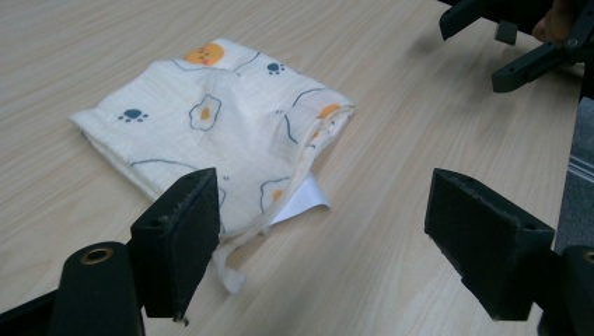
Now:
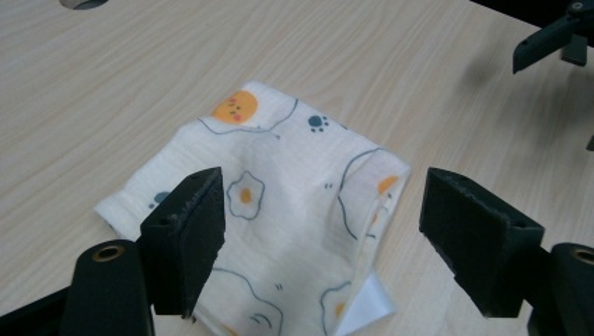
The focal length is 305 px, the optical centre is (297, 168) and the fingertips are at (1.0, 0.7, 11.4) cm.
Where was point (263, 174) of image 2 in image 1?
[221, 95]
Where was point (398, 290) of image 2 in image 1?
[336, 194]
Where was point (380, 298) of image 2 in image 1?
[317, 194]
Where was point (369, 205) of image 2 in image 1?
[310, 120]
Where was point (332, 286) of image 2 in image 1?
[273, 179]
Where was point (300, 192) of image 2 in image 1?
[254, 116]
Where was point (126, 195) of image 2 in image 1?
[99, 110]
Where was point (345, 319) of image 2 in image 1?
[284, 208]
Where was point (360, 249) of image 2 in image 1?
[300, 154]
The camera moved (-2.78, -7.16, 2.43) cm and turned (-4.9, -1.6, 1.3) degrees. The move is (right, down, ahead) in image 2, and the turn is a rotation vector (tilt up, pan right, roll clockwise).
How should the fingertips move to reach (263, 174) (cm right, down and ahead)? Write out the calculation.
In image 1: (221, 95)
Lens distortion: small
Without the rotation = (221, 95) rotated by (4.9, 1.6, -1.3) degrees = (226, 69)
Shift in y = 69 - 174 = -105 px
Pixels from centre = 69 - 168 = -99 px
Depth = (focal length * move down - pixels from centre * move ahead) / shift = (305 * (-7.16) - (-99) * 2.43) / (-105) = (-2183.8 - (-240.57)) / (-105) = -1943.23 / (-105) = 18.5 cm
Right of the camera = (x - centre x) * depth / focal length = (263 - 297) * 18.5 / 305 = -2.1 cm
Down from the camera = (y - centre y) * depth / focal length = (174 - 168) * 18.5 / 305 = 0.4 cm
Offset = (right, down, depth) - fingertips = (-2.1, 0.4, 18.5) - (1.0, 0.7, 11.4) = (-3.1, -0.3, 7.1) cm
Between the fingers? no
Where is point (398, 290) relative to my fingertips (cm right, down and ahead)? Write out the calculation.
In image 1: (336, 194)
Lens distortion: small
Without the rotation = (336, 194) rotated by (4.9, 1.6, -1.3) degrees = (345, 167)
Shift in y = 167 - 290 = -123 px
Pixels from centre = 167 - 168 = -1 px
Depth = (focal length * move down - pixels from centre * move ahead) / shift = (305 * (-7.16) - (-1) * 2.43) / (-123) = (-2183.8 - (-2.43)) / (-123) = -2181.37 / (-123) = 17.7 cm
Right of the camera = (x - centre x) * depth / focal length = (398 - 297) * 17.7 / 305 = 5.9 cm
Down from the camera = (y - centre y) * depth / focal length = (290 - 168) * 17.7 / 305 = 7.1 cm
Offset = (right, down, depth) - fingertips = (5.9, 7.1, 17.7) - (1.0, 0.7, 11.4) = (4.9, 6.4, 6.3) cm
Between the fingers? no
